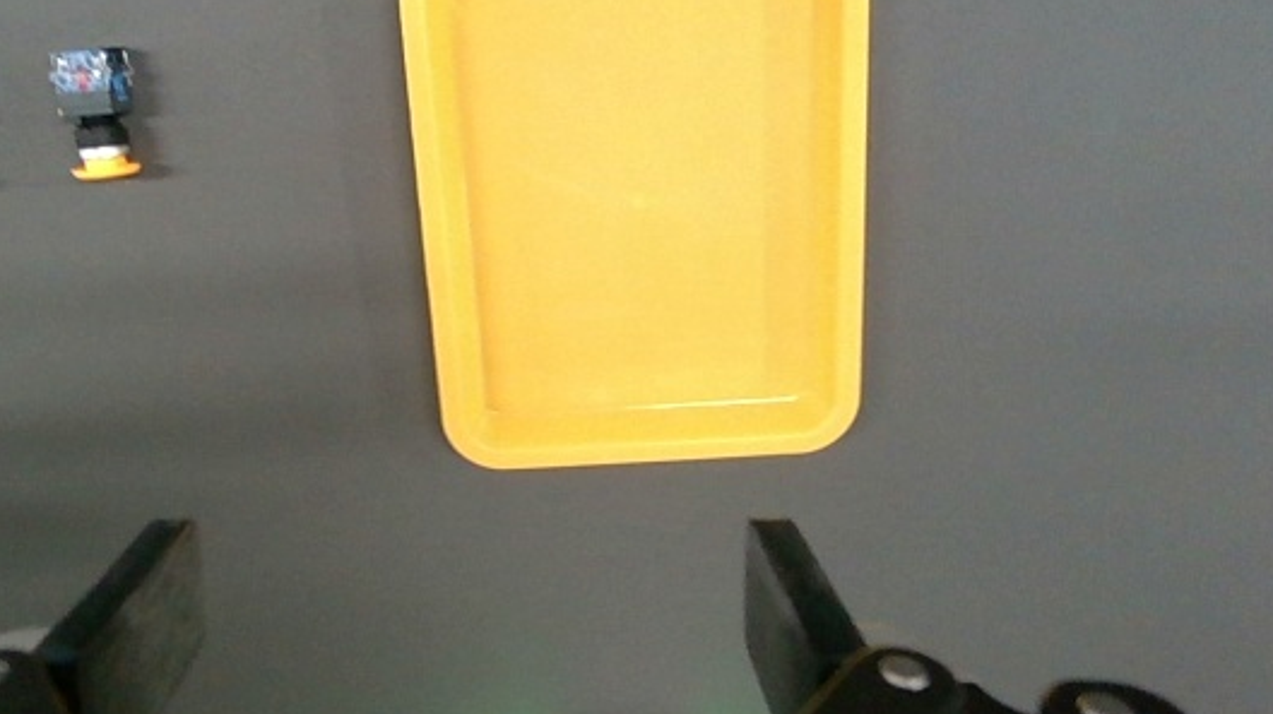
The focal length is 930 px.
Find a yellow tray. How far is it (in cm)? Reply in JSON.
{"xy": [641, 94], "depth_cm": 56.6}
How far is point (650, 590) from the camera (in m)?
0.658
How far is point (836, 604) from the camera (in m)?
0.122
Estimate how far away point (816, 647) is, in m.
0.113
